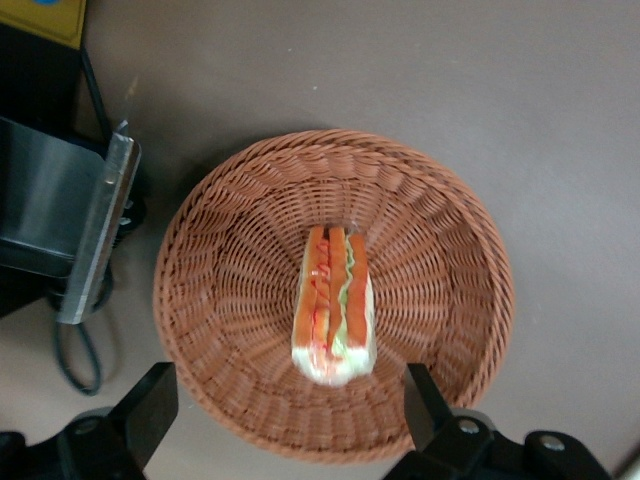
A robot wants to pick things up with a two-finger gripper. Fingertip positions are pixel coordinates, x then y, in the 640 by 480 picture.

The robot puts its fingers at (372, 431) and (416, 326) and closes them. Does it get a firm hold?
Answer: No

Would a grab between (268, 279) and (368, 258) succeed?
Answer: No

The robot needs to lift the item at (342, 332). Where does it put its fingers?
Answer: [[270, 325], [395, 317]]

